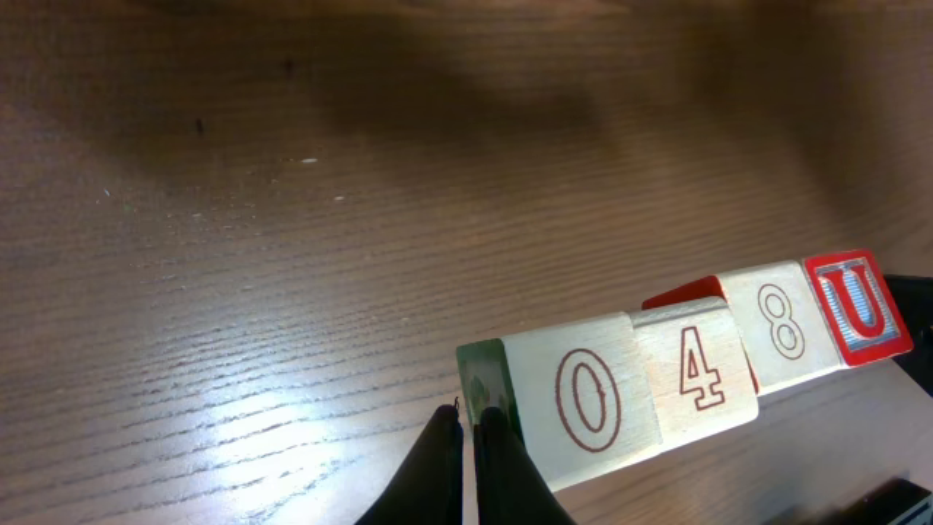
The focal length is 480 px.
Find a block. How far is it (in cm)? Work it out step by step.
Location: (691, 350)
Opposite edges: (680, 303), (713, 433)
Size in the image = √((713 − 680)² + (433 − 303)²) = 134 px
Physical size ≈ 2.9 cm
Distance from the camera = focal length × physical size ÷ size in the image = 480 × 2.9 ÷ 134 = 10.4 cm
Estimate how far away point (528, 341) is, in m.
0.093
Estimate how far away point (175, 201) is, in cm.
16.6
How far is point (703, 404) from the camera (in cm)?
10.2
